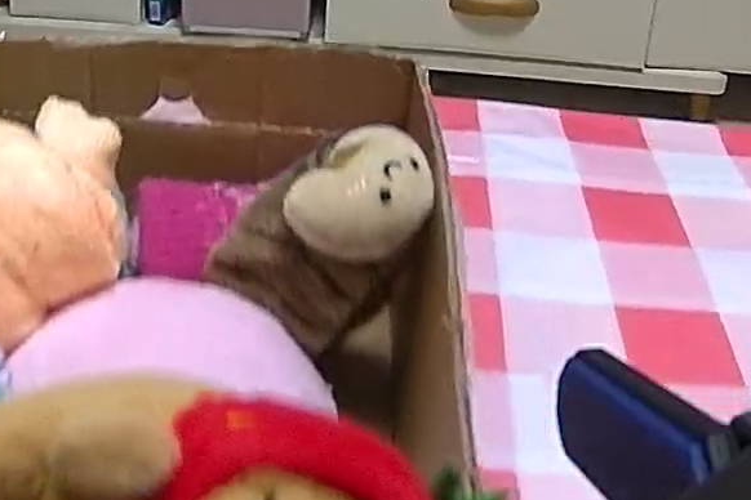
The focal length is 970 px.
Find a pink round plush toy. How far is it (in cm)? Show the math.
Position in the image: (151, 325)
Opposite edges: (33, 333), (302, 350)
Size in pixels = √((302 - 33)² + (350 - 333)²) = 270 px
True size ≈ 7.1 cm
Depth = focal length · true size / size in pixels = 970 · 7.1 / 270 = 25.5 cm
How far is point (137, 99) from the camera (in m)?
0.383
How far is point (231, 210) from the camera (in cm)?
33.6
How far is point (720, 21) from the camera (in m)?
1.322
